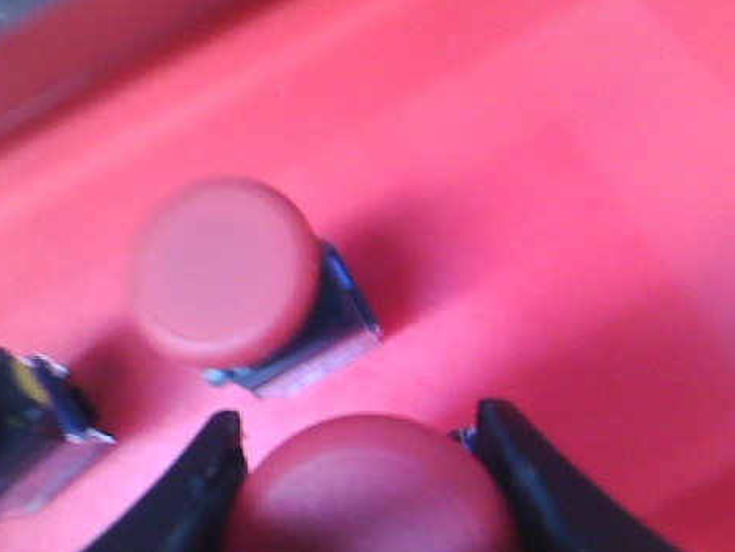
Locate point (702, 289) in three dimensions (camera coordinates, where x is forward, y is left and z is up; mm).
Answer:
(198, -85, -3)

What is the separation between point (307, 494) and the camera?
8.9cm

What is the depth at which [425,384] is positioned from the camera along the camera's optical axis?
0.204 meters

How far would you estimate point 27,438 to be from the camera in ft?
0.595

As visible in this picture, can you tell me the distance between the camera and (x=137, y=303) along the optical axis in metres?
0.141

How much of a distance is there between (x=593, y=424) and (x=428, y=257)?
0.060 metres

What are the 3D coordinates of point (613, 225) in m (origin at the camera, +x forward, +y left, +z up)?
(0.206, -0.065, 0.014)

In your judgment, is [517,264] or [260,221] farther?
[517,264]

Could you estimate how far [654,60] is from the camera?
215 mm

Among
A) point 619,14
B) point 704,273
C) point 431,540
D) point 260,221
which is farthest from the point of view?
point 619,14

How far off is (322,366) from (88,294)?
0.261 ft

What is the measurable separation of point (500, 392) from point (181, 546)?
0.440ft

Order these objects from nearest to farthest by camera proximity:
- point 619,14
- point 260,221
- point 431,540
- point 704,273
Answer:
point 431,540 → point 260,221 → point 704,273 → point 619,14

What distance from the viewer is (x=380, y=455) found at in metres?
0.090

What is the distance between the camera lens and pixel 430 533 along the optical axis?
86 millimetres

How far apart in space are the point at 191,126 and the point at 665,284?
143 millimetres

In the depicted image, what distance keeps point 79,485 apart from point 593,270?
15.1cm

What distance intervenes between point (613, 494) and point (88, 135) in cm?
18.2

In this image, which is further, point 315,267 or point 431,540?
point 315,267

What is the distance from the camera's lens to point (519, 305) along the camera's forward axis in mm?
205

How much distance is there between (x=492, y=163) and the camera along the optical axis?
0.216 metres

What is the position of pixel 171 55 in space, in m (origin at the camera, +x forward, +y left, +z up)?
(0.241, 0.062, 0.069)

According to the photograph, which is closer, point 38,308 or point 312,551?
point 312,551
